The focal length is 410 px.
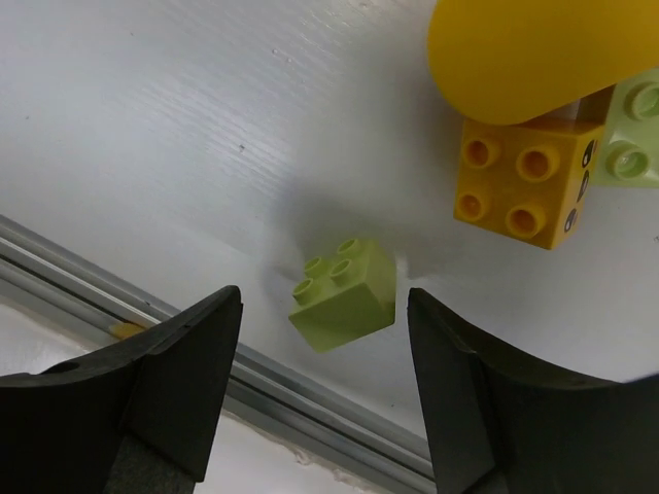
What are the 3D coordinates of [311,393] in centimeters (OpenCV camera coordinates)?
(-1.3, 7.3, 19.7)

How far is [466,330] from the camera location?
0.099 metres

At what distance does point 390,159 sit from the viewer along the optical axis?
138mm

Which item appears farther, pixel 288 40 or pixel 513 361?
pixel 288 40

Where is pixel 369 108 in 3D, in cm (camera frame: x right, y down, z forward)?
(1.0, -4.4, 13.2)

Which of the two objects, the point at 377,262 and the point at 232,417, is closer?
the point at 377,262

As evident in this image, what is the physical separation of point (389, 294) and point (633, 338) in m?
0.101

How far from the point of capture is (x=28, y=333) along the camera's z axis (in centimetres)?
19.8

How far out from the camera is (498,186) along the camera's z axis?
11.2 cm

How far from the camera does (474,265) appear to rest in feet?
0.498

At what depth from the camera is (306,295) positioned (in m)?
0.136

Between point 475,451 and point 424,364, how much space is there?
0.044 metres

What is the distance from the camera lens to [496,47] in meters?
0.091

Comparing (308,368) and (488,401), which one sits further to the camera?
(308,368)

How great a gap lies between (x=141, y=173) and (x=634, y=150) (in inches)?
6.37

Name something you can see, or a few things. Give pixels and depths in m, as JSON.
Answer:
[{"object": "metal rail", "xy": [309, 412], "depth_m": 0.203}, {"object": "tilted pale yellow-green lego", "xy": [345, 291], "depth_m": 0.127}]

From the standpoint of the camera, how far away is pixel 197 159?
0.149 m

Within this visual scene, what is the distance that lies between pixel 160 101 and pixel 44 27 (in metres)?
0.044
